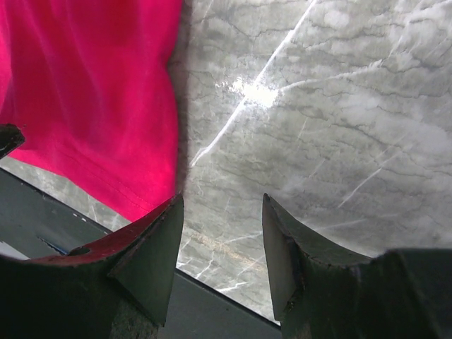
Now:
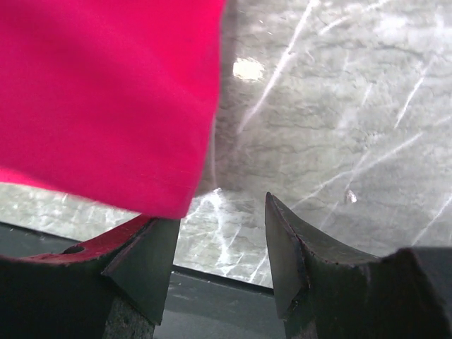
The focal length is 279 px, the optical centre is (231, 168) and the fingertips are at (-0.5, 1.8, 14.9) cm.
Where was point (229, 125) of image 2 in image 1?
[184, 157]
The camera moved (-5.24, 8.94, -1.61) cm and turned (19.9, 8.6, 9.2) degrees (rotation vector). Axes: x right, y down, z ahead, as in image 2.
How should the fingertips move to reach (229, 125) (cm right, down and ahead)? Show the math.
In image 1: (184, 157)
Lens distortion: small
Corrected for the turn = (184, 157) rotated by (-19.9, -8.6, -9.2) degrees = (142, 270)
Disparity in y = 270 - 125 = 145 px
Pixels from centre = 270 - 168 = 102 px
Depth = (focal length * move down - pixels from centre * move ahead) / disparity = (279 * 8.94 - 102 * (-1.61)) / 145 = (2494.26 - (-164.22)) / 145 = 2658.48 / 145 = 18.3 cm
Right of the camera = (x - centre x) * depth / focal length = (229 - 231) * 18.3 / 279 = -0.1 cm
Down from the camera = (y - centre y) * depth / focal length = (125 - 168) * 18.3 / 279 = -2.8 cm
From the fingertips = (right, down, depth) - fingertips = (-0.1, -2.8, 18.3) - (-0.5, 1.8, 14.9) = (0.4, -4.6, 3.4) cm
Between the fingers? no
